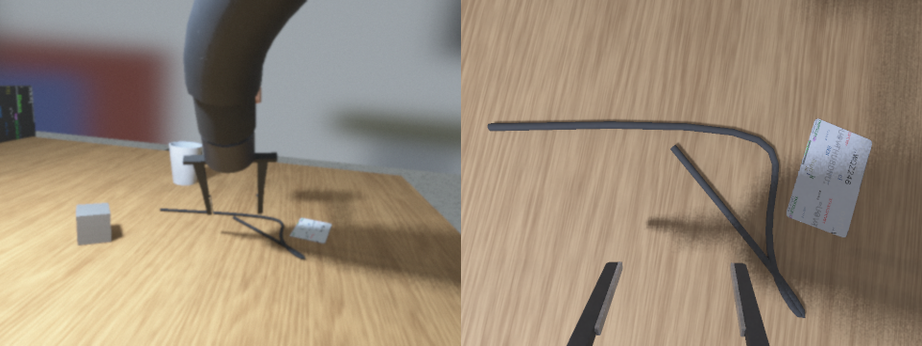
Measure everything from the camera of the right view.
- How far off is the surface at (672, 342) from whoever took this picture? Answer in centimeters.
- Its depth is about 18.5 centimeters.
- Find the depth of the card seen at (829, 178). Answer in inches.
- The camera is 8.1 inches from the card seen at (829, 178).
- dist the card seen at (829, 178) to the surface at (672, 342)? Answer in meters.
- That's roughly 0.175 meters.
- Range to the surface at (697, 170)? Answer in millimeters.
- I'd say 194 millimeters.
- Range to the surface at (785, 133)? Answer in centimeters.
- It's roughly 20.8 centimeters from the lens.
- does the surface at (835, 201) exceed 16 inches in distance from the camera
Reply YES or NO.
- NO
